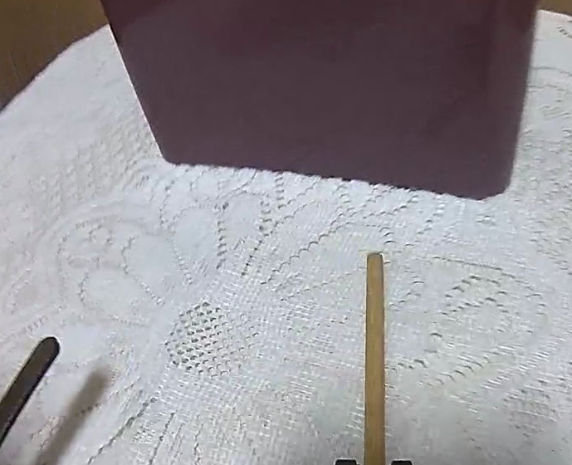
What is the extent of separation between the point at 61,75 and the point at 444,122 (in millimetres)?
373

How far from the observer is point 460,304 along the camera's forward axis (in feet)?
0.55

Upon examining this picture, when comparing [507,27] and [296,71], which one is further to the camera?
[296,71]

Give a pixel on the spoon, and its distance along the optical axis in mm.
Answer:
[20, 394], 142 mm

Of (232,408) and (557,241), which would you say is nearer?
(232,408)

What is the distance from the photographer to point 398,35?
167 mm

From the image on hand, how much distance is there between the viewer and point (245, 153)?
0.783 ft

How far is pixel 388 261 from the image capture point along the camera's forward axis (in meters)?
0.19

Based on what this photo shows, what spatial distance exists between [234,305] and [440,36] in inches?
4.73

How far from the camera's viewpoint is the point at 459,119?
18.1cm

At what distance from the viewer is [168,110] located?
0.788ft

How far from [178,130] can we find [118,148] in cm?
6.5

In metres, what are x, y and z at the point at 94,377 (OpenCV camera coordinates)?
(-0.074, 0.051, 0.179)

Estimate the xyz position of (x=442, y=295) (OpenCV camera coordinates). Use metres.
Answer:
(0.054, 0.021, 0.171)

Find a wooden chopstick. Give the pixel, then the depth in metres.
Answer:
[376,351], 0.161 metres

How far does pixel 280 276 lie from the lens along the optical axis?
0.633 ft

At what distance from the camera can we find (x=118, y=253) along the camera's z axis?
22.5 centimetres

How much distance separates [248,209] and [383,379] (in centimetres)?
10.1

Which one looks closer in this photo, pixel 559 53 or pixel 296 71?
pixel 296 71
